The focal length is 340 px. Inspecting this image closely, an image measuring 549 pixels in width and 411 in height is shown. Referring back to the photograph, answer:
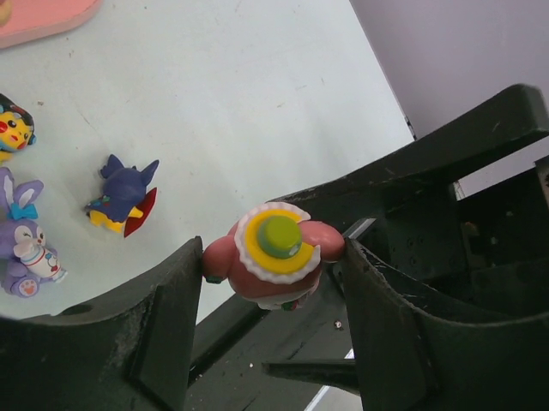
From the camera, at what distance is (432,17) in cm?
57.6

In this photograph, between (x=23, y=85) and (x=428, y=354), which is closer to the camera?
(x=428, y=354)

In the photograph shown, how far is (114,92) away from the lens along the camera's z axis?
32.6 cm

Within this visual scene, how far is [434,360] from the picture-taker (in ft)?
0.21

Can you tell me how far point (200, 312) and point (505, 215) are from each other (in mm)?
281

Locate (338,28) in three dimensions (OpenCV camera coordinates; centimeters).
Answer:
(10.1, -29.8, 55.2)

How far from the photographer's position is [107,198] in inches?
10.91

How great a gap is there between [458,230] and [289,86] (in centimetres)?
36.5

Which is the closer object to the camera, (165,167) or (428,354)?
(428,354)

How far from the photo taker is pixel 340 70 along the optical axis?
536 mm

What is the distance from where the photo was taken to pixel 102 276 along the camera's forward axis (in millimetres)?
293

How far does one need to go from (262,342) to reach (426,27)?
0.59 m

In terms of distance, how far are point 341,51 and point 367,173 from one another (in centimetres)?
46.4

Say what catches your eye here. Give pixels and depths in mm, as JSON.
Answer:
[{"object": "yellow black-eared toy", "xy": [13, 128], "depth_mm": 244}, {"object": "dark blue toy", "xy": [124, 195], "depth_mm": 283}, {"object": "purple rabbit", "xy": [21, 244], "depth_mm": 230}]

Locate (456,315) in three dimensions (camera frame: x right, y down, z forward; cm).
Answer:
(3.6, 2.2, 6.7)

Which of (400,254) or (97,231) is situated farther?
(97,231)

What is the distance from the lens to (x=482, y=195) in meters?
0.16

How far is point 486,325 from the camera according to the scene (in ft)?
0.15
